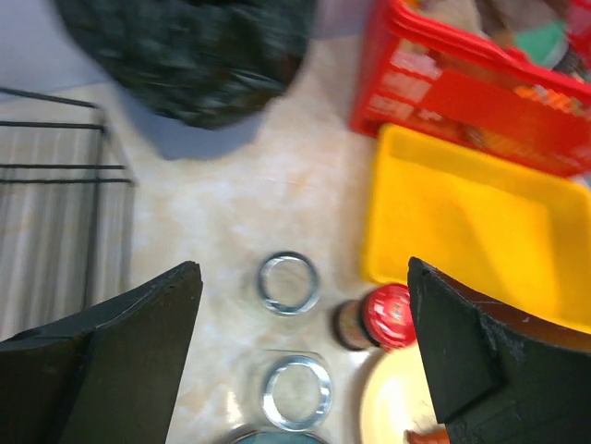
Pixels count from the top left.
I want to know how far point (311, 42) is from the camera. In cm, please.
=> 31.4 cm
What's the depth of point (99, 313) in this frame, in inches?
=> 3.6 in
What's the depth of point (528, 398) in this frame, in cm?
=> 6.7 cm
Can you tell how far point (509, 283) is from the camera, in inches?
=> 22.2 in
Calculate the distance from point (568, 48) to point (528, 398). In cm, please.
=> 72.4 cm
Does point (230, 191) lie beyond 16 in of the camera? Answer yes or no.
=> Yes
